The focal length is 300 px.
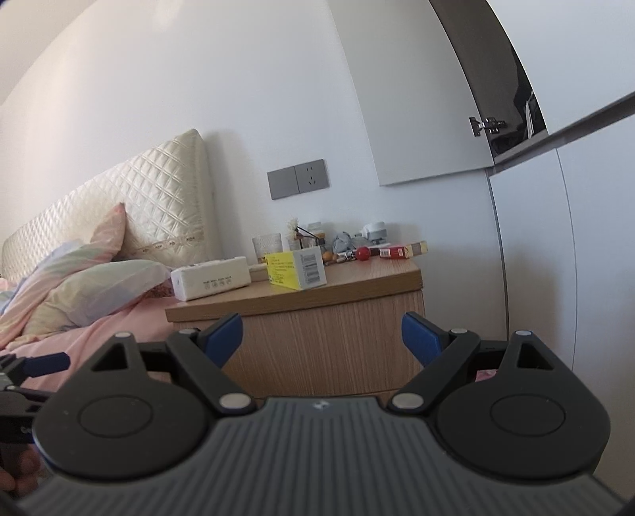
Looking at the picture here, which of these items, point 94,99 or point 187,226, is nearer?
point 187,226

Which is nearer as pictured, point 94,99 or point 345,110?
point 345,110

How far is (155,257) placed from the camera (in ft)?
2.563

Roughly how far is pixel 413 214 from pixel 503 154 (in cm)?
31.6

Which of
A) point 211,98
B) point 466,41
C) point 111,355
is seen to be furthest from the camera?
point 211,98

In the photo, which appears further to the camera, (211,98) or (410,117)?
(211,98)

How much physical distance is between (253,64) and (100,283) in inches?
32.42

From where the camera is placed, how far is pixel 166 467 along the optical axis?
3.4 cm

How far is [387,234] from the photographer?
83.0cm

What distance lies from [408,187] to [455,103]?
12.10 inches

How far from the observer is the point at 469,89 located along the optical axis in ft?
2.390

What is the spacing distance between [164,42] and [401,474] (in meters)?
1.426

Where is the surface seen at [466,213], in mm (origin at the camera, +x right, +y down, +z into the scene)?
(420, -95, 787)

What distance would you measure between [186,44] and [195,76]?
7.77 inches

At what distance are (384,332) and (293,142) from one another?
0.666 meters

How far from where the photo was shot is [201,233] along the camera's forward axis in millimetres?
796

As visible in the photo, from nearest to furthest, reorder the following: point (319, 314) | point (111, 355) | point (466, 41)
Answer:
point (111, 355) < point (319, 314) < point (466, 41)

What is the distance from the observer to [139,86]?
3.033 ft

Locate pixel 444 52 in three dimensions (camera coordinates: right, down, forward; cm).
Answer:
(38.6, -61.5, 72.8)

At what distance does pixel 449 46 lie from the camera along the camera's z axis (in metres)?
0.723

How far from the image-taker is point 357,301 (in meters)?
0.383

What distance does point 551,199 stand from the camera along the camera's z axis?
1.517 ft

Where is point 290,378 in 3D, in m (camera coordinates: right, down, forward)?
(-0.049, 0.199, 0.411)
